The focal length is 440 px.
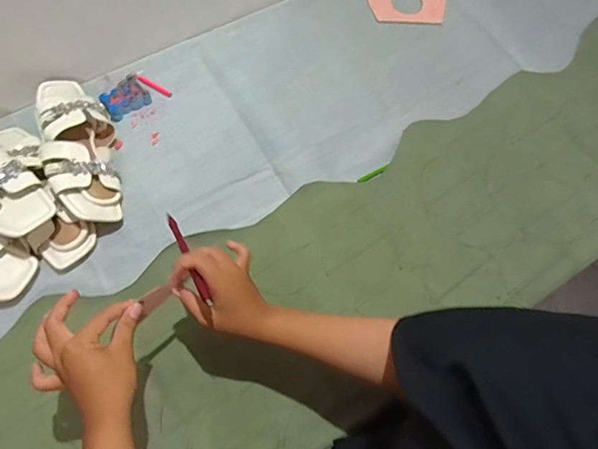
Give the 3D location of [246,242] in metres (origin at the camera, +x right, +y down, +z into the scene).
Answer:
(-0.074, 0.025, 0.619)

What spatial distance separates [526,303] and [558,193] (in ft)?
0.65

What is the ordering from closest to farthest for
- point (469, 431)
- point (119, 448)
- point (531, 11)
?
point (469, 431) < point (119, 448) < point (531, 11)

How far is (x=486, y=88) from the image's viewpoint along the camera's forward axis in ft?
2.51

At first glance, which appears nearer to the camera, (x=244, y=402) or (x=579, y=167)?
(x=244, y=402)

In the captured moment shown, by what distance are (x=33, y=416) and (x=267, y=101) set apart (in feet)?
1.83

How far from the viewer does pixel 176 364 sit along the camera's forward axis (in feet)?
1.85

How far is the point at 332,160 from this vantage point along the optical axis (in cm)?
69.9

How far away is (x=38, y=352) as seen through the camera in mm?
430

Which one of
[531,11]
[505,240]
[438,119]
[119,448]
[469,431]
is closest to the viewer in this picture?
[469,431]

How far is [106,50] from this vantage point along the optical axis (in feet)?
2.47

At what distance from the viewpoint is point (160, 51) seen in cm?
77.1

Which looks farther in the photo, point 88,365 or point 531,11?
point 531,11

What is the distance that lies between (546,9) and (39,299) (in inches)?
40.96

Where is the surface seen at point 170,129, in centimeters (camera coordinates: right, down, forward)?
(-20.9, -15.5, 71.9)

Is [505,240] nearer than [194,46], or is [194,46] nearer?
[505,240]

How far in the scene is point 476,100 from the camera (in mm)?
753

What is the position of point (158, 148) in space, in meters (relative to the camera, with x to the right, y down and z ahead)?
(-0.225, -0.122, 0.705)

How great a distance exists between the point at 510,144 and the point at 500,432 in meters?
0.60

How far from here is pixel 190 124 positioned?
727 millimetres

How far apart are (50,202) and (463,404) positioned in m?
0.57

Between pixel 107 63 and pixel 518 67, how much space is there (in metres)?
0.73

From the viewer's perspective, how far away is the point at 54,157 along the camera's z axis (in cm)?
62.2
